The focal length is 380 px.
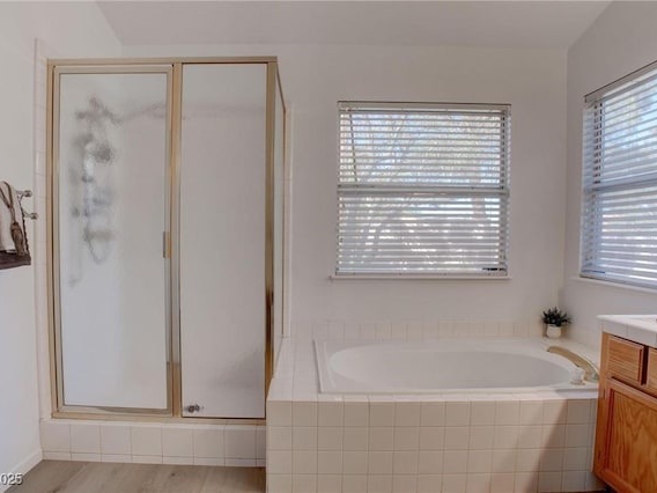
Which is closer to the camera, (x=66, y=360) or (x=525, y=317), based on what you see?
(x=66, y=360)

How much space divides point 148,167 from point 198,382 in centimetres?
126

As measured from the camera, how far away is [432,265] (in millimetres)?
2649

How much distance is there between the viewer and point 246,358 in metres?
2.22

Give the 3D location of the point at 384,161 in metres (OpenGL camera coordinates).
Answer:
(0.39, 0.59, -2.61)

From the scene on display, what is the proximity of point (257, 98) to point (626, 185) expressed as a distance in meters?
2.18

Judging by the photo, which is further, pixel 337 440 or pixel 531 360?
pixel 531 360

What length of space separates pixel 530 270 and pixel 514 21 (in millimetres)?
1640

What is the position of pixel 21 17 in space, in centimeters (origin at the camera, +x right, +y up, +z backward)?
(-142, 106, -174)

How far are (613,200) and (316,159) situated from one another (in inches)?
72.9

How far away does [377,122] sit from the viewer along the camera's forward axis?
259cm

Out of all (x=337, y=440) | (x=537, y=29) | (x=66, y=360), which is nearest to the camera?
(x=337, y=440)

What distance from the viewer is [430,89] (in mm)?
2588

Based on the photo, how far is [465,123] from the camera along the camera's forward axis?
2630mm

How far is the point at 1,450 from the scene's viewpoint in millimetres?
1676

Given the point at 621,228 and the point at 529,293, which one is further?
the point at 529,293

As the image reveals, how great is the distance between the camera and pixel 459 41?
8.34ft

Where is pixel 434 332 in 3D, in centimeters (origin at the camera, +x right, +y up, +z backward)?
(74, -61, -265)

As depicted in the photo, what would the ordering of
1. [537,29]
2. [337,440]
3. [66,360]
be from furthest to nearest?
1. [537,29]
2. [66,360]
3. [337,440]

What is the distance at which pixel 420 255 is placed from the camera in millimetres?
2637

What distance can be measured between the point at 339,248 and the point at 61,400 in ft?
5.93

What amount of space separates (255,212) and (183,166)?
0.48 meters

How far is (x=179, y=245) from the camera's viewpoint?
6.71 ft
